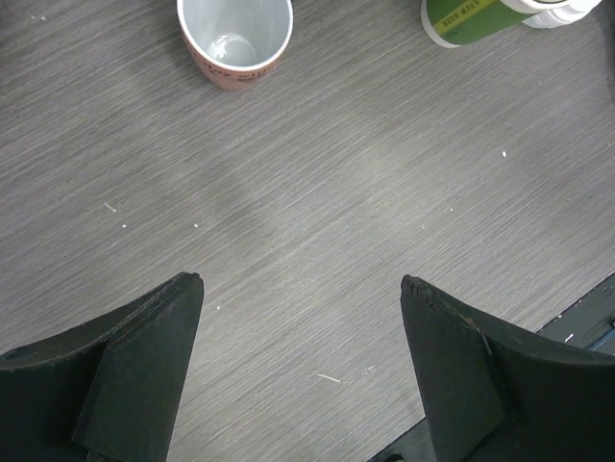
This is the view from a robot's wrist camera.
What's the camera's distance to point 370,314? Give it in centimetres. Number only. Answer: 36.0
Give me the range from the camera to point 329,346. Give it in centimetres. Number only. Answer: 35.3
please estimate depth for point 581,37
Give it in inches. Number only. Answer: 15.1
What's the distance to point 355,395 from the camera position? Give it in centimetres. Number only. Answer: 36.5
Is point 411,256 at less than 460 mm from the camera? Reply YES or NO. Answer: YES.
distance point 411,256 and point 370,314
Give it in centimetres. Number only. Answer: 6.8
